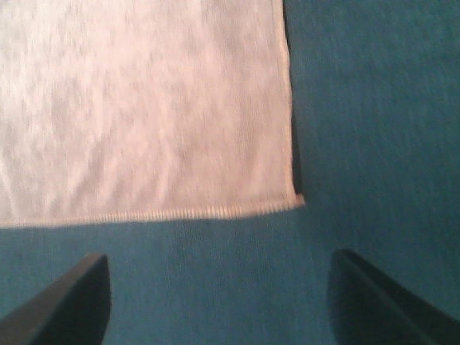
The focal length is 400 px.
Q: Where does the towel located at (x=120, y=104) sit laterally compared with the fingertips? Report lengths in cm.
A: left 6.1 cm
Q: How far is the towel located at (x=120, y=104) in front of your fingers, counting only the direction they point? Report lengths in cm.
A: 16.9 cm
